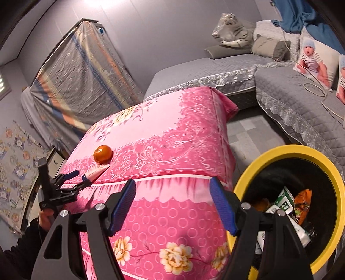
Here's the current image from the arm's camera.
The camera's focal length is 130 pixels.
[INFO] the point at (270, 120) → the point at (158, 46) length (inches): 64
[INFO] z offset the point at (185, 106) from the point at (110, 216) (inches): 12
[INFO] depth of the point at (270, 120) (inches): 36
